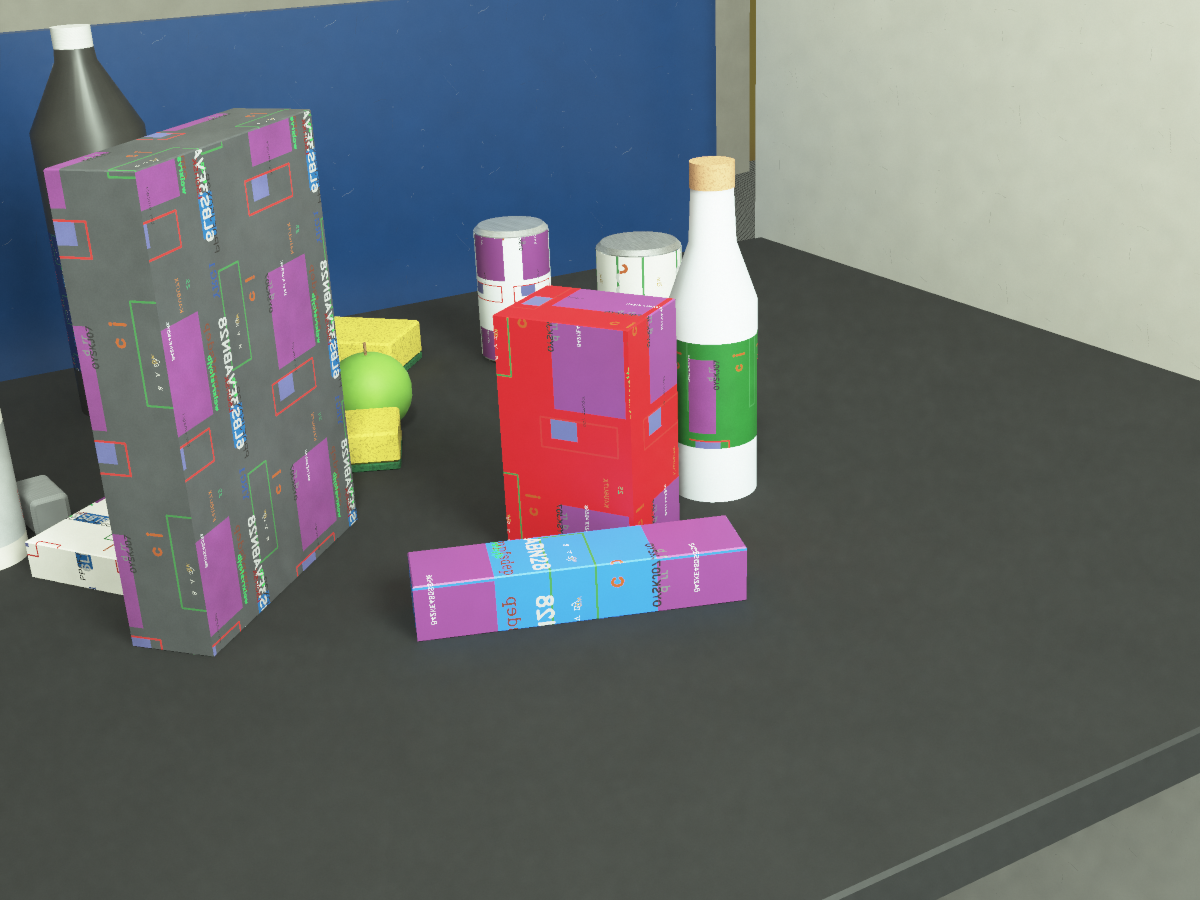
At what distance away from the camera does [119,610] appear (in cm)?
87.1

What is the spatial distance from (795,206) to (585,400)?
0.808 meters

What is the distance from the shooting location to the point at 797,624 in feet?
2.704

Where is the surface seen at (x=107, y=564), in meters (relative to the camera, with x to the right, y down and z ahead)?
(-0.307, 0.071, 0.883)

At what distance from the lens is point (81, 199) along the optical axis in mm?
722

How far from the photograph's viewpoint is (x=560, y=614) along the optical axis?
83.2 centimetres

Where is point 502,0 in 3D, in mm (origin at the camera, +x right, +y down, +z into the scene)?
(-106, -487, 1536)

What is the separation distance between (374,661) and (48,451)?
1.498 ft

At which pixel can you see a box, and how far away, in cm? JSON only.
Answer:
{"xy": [587, 411], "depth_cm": 85.8}

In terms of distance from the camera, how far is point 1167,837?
51.72 inches

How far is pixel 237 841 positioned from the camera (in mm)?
658

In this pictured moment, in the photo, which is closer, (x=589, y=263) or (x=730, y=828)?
(x=730, y=828)

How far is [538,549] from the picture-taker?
846 mm

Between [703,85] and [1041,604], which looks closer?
[1041,604]

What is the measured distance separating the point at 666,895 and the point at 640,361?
0.339 metres

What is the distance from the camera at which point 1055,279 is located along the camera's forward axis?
1.281 metres

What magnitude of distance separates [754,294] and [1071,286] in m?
0.450

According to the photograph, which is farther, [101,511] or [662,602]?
[101,511]
